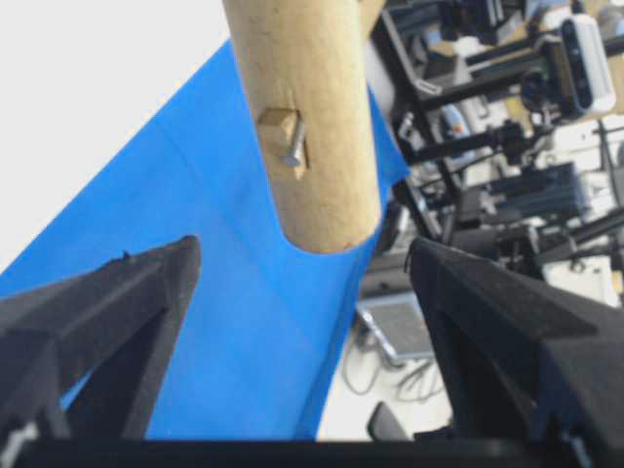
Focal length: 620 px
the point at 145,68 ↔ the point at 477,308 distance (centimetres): 38.0
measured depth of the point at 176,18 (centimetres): 48.3
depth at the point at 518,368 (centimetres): 9.9
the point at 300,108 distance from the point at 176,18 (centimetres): 36.6
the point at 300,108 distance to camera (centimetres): 15.7
